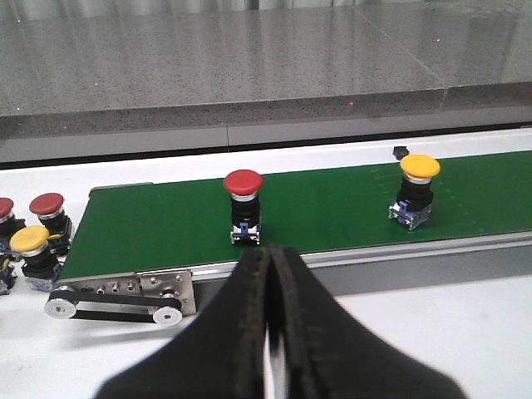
Suppose a light puff of air blows the yellow button located at [418, 165] slightly toward the camera's right. Do the yellow button located at [418, 165] and the larger-looking red button located at [6, 203] end up closer together or further apart?
A: further apart
B: closer together
=> A: further apart
Would sliding the larger-looking red button located at [6, 203] leftward in the image start closing the horizontal gap to the yellow button located at [418, 165]?
A: no
B: yes
=> A: no
